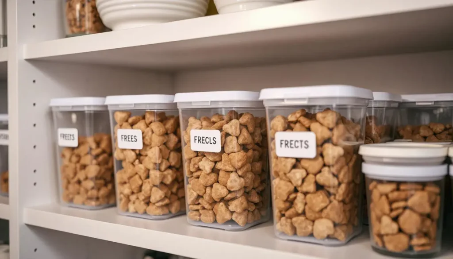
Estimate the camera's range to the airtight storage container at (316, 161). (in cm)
78.2 cm

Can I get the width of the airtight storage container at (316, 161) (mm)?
107 mm

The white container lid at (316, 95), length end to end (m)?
0.133 m

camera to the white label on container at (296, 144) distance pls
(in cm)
78.8 cm

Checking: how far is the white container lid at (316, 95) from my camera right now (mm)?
777 mm

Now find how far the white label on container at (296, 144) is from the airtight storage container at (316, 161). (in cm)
3.2 cm

